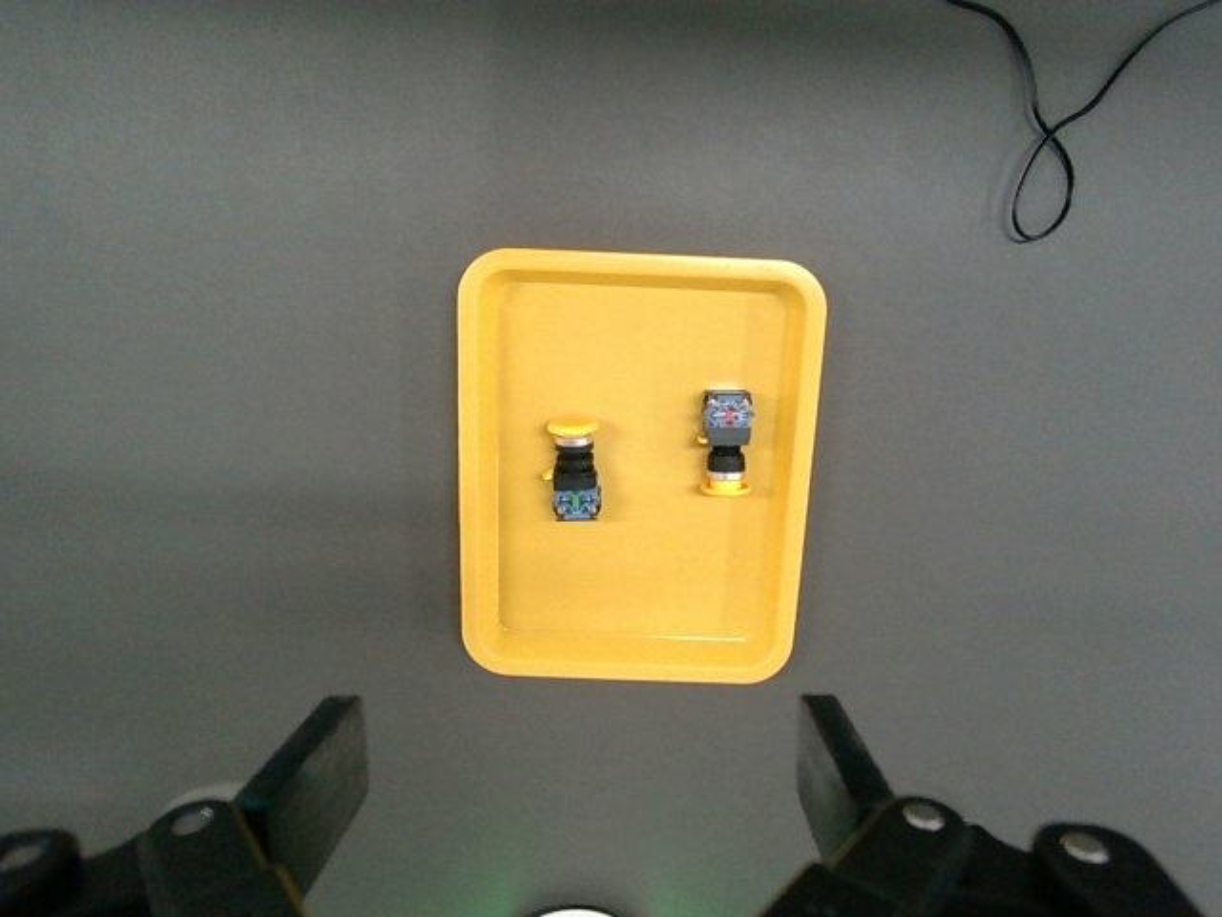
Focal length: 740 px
- The tray @ (640, 575): how wide, in cm?
= 26.7
